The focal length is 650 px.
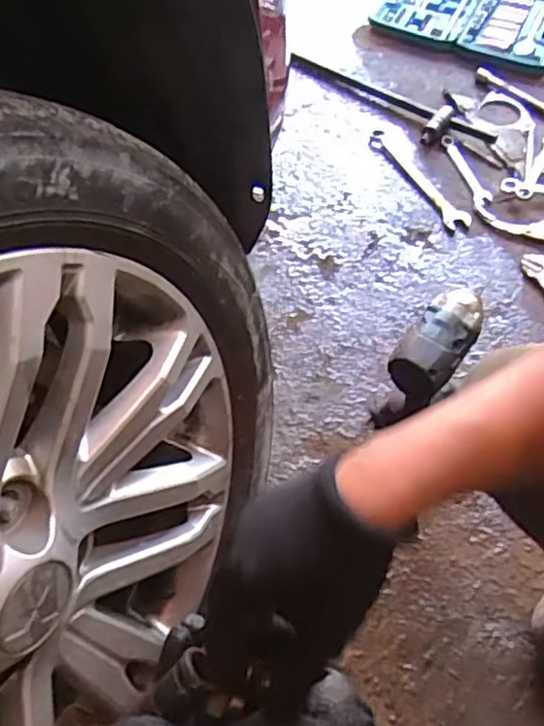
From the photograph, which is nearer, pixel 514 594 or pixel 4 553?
pixel 4 553

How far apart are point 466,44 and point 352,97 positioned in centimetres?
28.3

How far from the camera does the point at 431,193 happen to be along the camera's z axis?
1.07 m

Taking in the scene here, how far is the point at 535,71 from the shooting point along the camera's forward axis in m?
1.20

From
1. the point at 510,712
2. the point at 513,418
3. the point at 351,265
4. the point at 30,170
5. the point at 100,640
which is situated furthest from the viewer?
the point at 351,265

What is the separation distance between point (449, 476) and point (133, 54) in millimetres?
334

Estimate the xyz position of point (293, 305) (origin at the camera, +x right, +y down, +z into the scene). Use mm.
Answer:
(34, -87, 963)

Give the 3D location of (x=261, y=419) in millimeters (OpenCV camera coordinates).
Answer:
(-8, 48, 585)

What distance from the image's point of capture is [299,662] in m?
0.38

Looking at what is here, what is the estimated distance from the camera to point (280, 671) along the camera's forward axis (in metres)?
0.38

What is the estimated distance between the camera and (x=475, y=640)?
2.365ft

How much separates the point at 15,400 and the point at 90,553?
6.96 inches

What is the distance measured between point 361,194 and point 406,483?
0.80 metres

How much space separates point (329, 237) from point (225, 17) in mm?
658

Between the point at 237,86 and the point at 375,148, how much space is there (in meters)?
0.75

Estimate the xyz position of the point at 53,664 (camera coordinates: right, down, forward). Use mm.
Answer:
(-142, 196, 459)

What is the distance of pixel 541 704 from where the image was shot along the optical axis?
0.69m

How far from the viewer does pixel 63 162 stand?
1.050 feet

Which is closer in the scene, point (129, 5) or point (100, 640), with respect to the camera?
point (129, 5)

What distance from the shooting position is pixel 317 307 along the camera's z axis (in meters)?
0.96

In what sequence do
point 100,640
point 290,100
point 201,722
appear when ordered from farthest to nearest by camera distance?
point 290,100 → point 100,640 → point 201,722

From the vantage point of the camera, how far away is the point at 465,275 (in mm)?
979
